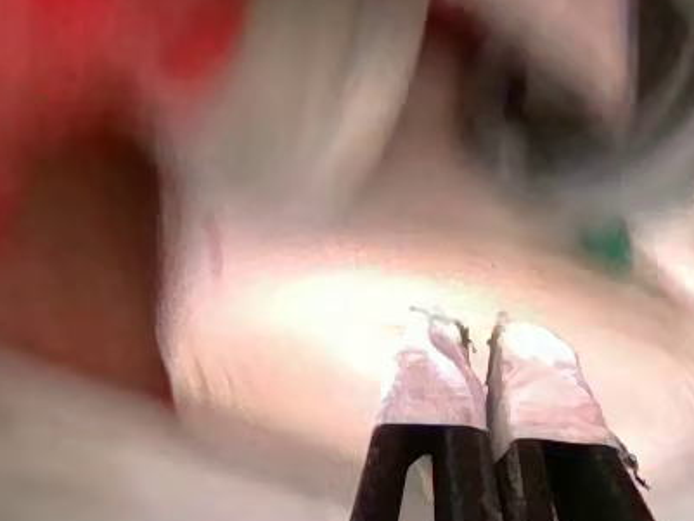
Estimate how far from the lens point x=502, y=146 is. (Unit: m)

0.404 m

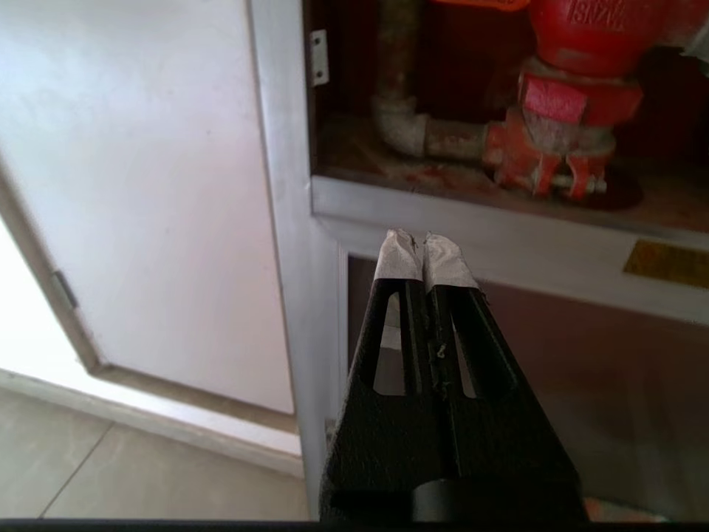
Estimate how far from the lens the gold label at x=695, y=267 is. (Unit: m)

0.343 m

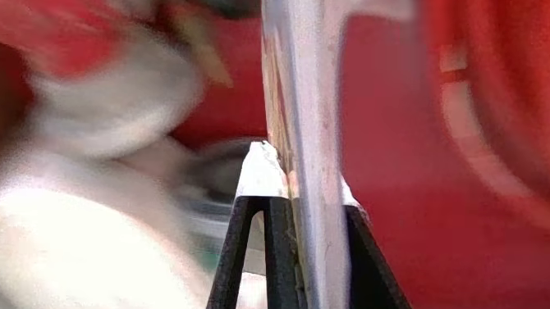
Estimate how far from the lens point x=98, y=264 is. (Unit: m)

0.389 m

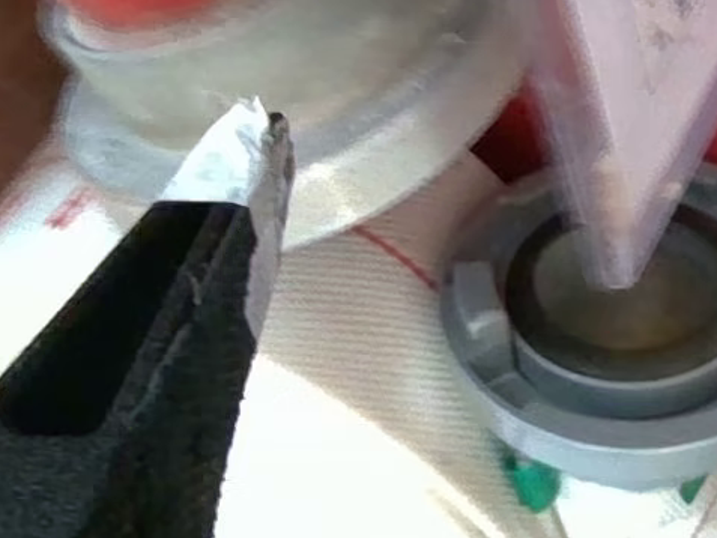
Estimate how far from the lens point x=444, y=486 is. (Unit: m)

0.273 m

